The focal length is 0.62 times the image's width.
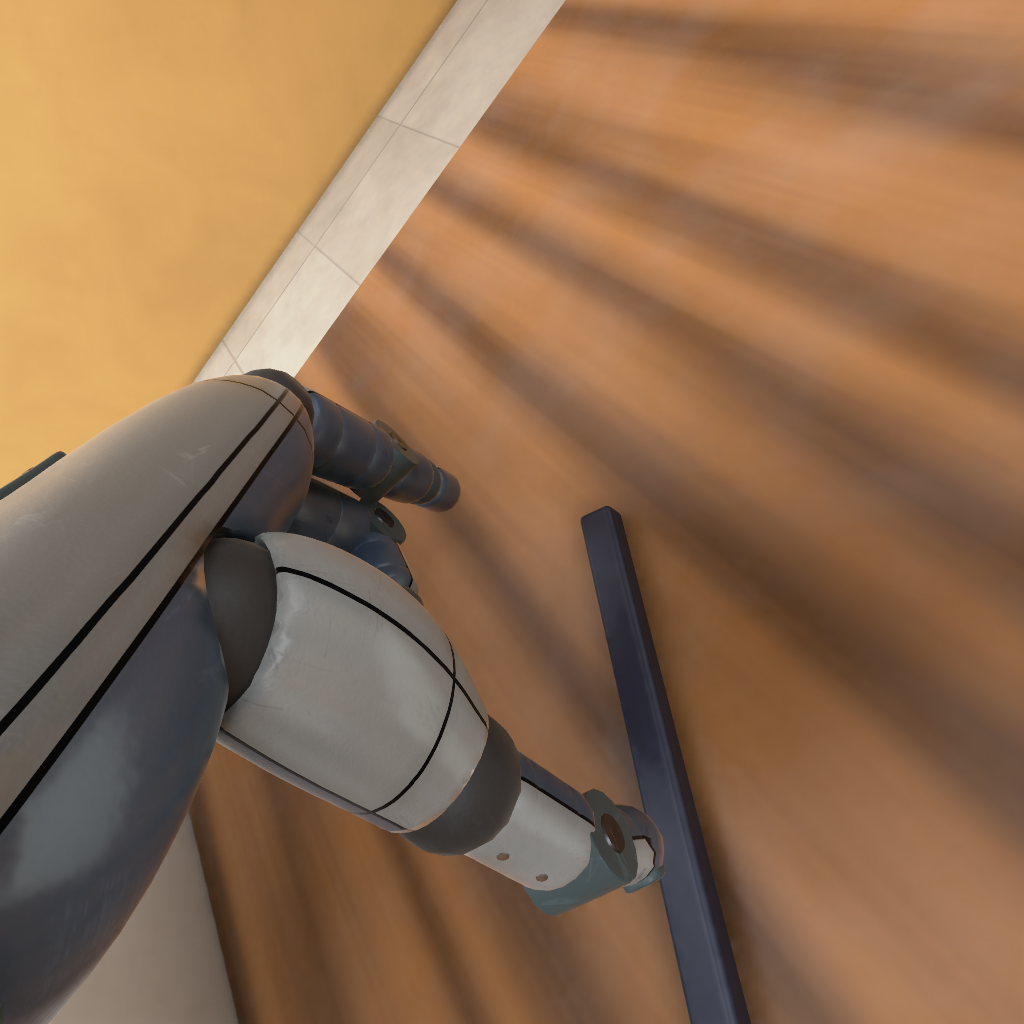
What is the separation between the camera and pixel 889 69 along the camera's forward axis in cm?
21.8

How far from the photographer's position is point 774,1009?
0.496 ft

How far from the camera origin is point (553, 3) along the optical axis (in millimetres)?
1896

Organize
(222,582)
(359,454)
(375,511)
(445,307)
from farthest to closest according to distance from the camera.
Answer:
1. (445,307)
2. (375,511)
3. (359,454)
4. (222,582)

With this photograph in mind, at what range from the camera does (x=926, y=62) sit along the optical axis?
0.691 ft

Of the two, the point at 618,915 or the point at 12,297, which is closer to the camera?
the point at 618,915

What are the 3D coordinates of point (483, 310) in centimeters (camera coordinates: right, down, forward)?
(-1.3, -9.4, 30.3)

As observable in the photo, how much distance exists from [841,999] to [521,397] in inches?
8.28

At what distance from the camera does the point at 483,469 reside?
0.878ft

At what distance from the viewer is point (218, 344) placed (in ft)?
8.178

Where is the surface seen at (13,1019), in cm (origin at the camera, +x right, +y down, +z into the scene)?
(-4.0, 4.0, 5.2)

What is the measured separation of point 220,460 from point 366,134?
2.676 m

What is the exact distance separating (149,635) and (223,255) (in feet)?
8.682

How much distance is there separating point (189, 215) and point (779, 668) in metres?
2.568

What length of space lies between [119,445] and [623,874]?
0.106 metres

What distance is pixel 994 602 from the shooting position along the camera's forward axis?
0.501 ft

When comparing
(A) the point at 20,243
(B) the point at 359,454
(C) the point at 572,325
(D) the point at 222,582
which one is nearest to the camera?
(D) the point at 222,582

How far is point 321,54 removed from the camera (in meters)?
2.157

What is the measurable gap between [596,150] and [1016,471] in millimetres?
221

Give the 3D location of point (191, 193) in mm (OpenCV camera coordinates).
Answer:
(-1070, -1064, 2179)

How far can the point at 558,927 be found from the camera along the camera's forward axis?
0.187 meters

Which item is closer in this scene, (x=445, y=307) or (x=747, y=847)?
(x=747, y=847)
